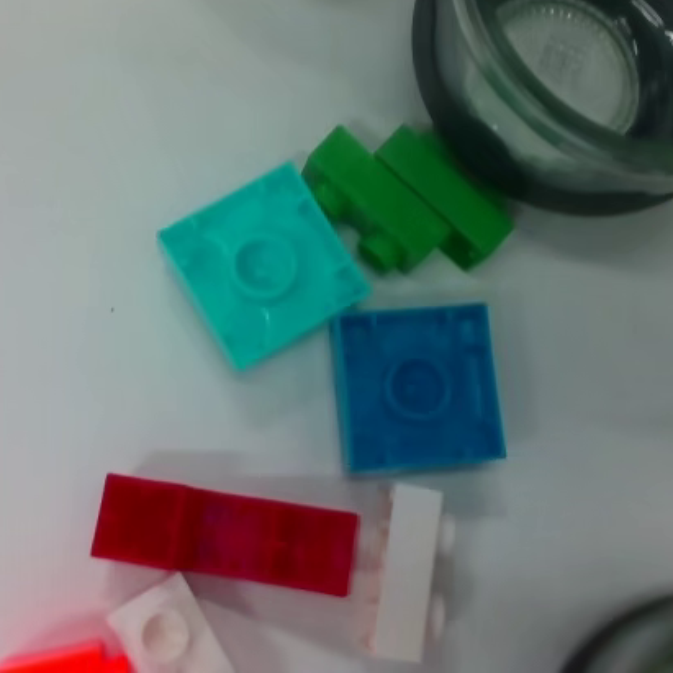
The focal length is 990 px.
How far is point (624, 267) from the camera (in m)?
0.218
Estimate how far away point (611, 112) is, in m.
0.225
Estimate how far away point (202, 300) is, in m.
0.192
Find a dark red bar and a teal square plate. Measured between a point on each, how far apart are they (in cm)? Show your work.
Dark red bar: at (221, 532), depth ≈ 18.4 cm
Teal square plate: at (261, 261), depth ≈ 19.6 cm
Offset in the image plane ≈ 5.1 cm
Depth offset = 19.6 - 18.4 = 1.2 cm
Distance = sqrt(offset in the image plane^2 + depth offset^2) = sqrt(5.1^2 + 1.2^2) = 5.2 cm
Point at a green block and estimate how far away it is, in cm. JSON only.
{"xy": [403, 195], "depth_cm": 20.0}
